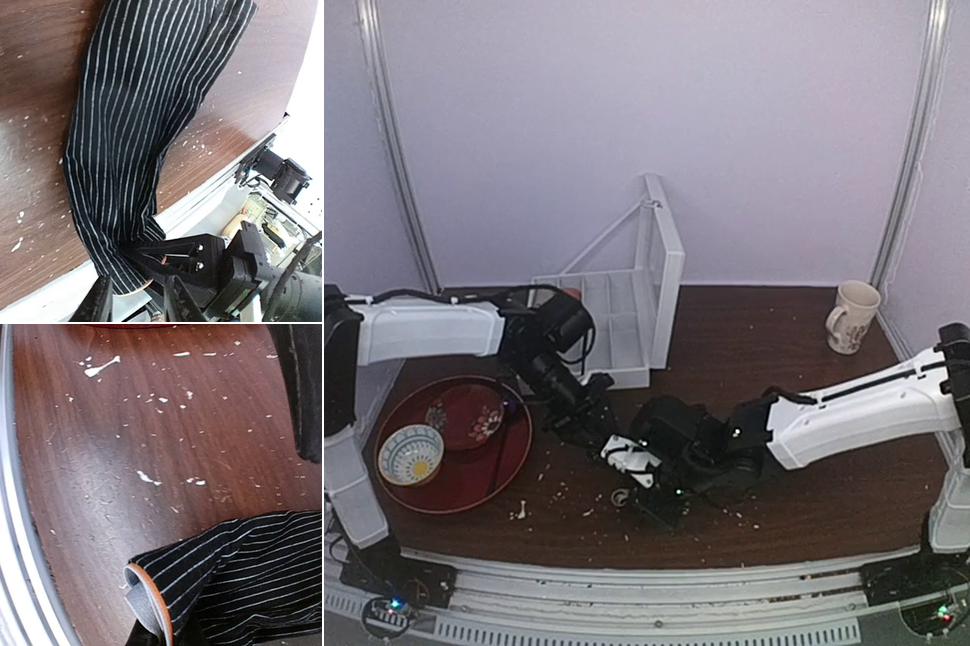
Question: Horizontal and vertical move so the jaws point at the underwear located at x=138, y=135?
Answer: left by 2 mm, up by 40 mm

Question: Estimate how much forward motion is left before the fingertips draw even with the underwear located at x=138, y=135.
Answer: 95 mm

